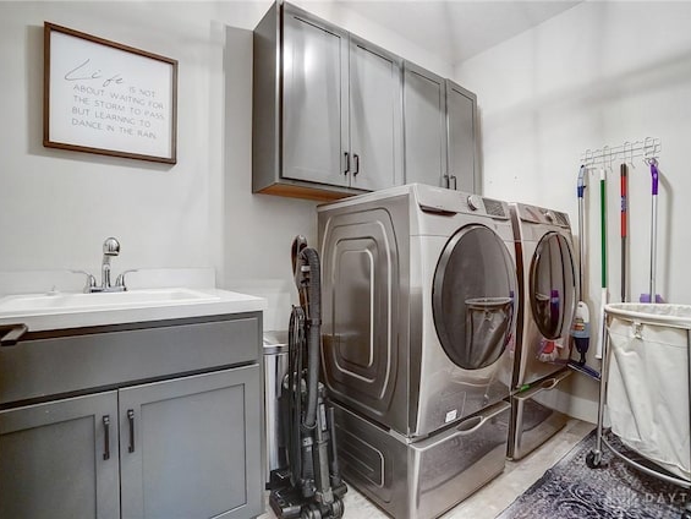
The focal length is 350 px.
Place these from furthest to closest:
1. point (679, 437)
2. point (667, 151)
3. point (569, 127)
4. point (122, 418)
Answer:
point (569, 127), point (667, 151), point (679, 437), point (122, 418)

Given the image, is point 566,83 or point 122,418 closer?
point 122,418

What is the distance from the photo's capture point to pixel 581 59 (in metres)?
2.53

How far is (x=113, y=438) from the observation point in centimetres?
110

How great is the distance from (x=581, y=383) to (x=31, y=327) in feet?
10.2

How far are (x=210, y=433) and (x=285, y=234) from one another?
4.03 feet

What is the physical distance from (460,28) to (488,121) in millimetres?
773

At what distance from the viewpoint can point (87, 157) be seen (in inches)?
63.9

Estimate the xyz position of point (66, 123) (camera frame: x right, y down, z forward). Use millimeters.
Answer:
(-1239, -607, 1559)

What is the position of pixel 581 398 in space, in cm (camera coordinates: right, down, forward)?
(171, 101, 253)

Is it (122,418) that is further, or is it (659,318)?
(659,318)

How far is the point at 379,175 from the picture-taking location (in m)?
2.20

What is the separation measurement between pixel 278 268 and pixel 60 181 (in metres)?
1.13

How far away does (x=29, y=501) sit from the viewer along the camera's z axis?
0.98m

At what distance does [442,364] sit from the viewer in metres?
1.52

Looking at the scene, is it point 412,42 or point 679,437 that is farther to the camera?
point 412,42

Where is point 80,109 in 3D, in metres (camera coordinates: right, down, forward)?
(-1.20, -0.68, 1.58)

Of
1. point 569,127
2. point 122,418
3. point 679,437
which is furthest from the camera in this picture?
point 569,127

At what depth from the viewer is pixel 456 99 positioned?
2.75 meters

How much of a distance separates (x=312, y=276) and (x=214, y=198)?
0.83 metres

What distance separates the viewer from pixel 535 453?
2094 millimetres

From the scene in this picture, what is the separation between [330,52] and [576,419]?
2.99m

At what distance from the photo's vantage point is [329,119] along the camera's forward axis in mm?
1968
